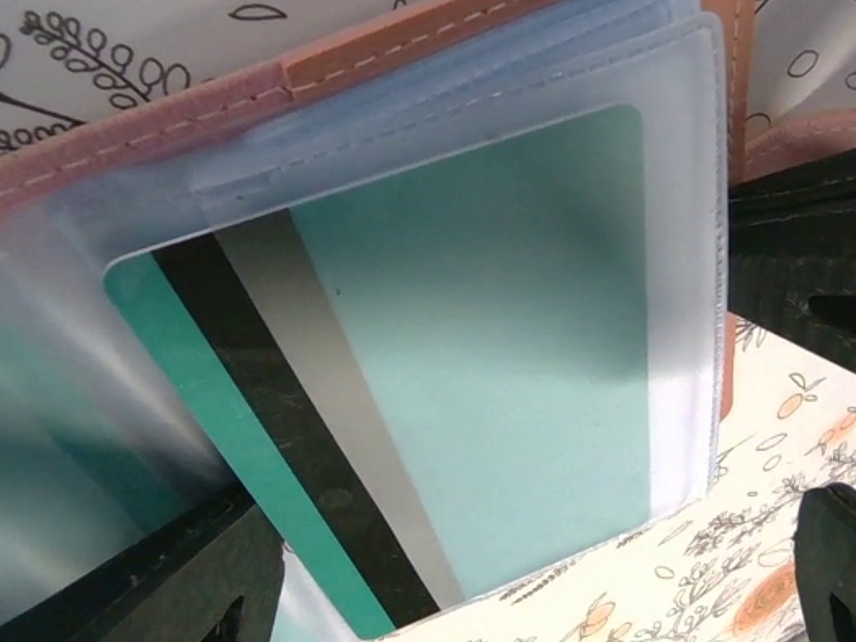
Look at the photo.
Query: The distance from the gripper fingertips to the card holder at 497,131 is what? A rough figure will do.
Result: From the end effector fingertips to the card holder at 497,131 it is 54 mm.
